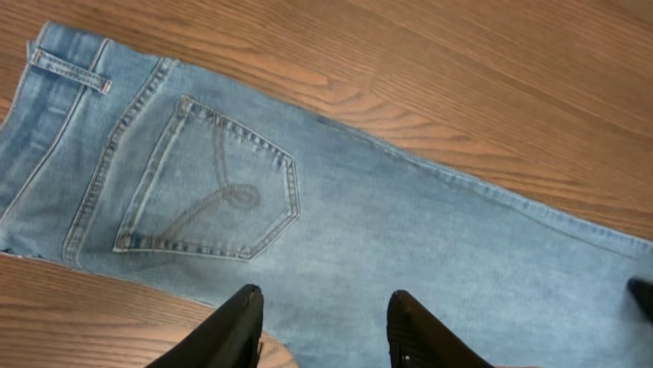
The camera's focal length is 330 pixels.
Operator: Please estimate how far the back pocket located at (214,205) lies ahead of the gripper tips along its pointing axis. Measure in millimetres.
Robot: Around 212 mm
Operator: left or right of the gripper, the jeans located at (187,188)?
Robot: Left
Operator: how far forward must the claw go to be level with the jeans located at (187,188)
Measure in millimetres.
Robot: Around 213 mm
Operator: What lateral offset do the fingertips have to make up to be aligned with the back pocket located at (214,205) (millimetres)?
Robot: Left: 110 mm
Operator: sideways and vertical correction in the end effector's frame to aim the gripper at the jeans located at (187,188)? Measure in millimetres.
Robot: Left: 135 mm and down: 71 mm
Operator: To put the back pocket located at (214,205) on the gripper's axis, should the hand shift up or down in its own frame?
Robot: Down
